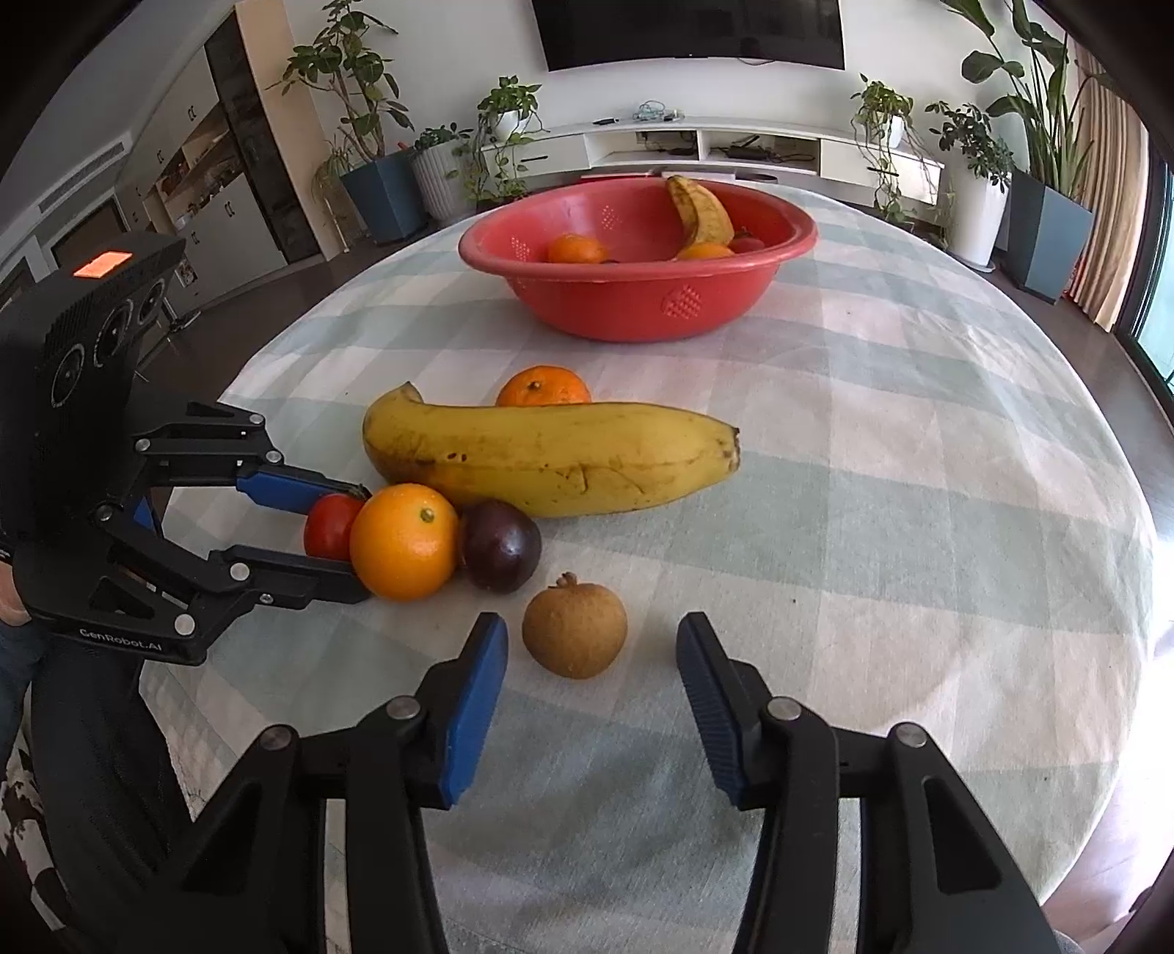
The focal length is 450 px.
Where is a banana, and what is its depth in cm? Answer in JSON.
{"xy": [556, 459], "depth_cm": 12.5}
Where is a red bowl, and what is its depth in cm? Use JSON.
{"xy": [650, 296], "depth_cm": 16.8}
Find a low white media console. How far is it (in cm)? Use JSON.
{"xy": [687, 144], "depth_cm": 151.0}
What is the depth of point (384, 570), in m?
0.125
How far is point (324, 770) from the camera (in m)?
0.062
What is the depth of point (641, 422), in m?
0.125
